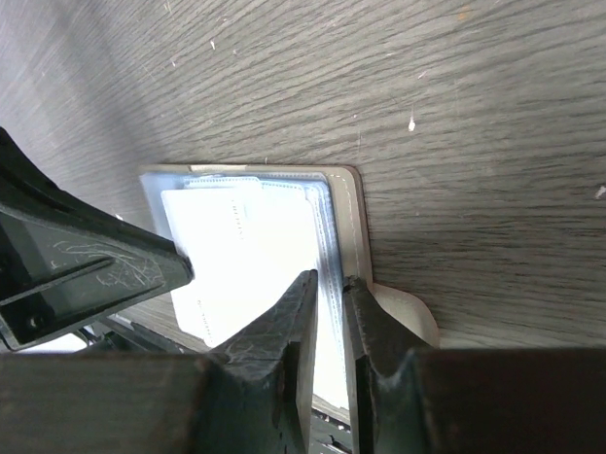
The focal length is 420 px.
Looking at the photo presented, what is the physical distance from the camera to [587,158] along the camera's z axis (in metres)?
0.09

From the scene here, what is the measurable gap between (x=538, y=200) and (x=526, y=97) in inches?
0.95

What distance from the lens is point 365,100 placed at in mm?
124

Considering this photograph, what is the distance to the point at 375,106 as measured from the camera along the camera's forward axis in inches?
4.77

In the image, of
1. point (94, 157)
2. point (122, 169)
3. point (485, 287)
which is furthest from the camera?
point (94, 157)

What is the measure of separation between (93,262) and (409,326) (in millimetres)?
149

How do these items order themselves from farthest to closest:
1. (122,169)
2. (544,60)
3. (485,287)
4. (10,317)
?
1. (122,169)
2. (10,317)
3. (485,287)
4. (544,60)

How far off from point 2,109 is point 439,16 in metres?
0.52

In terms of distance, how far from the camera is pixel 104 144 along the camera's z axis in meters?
0.29

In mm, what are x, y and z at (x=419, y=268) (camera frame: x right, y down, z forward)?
(37, 13, 129)

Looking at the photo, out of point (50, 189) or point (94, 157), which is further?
point (94, 157)

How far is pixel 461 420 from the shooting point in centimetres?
3.0

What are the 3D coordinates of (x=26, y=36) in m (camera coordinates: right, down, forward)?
(-0.205, -0.142, 0.333)

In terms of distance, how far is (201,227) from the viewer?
19.8 centimetres

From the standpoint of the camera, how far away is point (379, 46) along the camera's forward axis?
11.4 centimetres

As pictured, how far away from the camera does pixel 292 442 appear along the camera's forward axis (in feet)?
0.25

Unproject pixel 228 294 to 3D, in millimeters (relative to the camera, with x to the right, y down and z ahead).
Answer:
(-35, 32, 203)

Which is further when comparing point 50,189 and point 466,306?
point 50,189

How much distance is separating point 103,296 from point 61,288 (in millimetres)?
19

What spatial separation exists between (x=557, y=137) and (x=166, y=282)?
17.7cm

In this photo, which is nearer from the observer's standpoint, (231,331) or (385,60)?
(385,60)

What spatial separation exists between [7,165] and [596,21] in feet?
0.76

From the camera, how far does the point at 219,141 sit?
18.9cm
